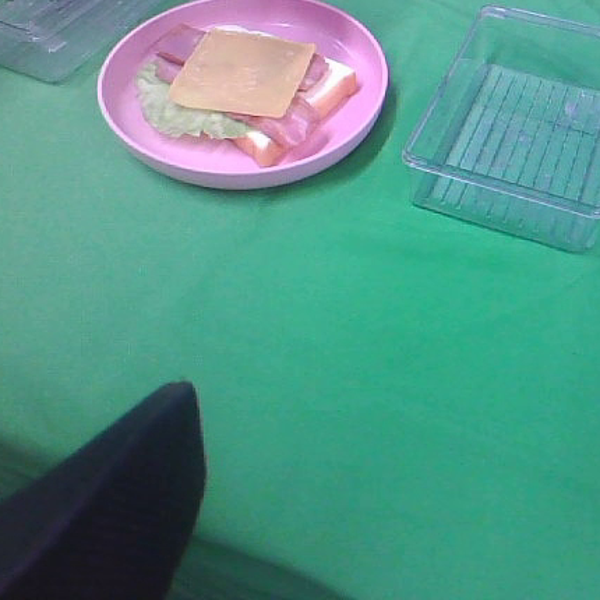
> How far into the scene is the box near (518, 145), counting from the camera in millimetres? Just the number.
513
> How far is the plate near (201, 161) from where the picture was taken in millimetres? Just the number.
479
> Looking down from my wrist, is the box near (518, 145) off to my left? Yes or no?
no
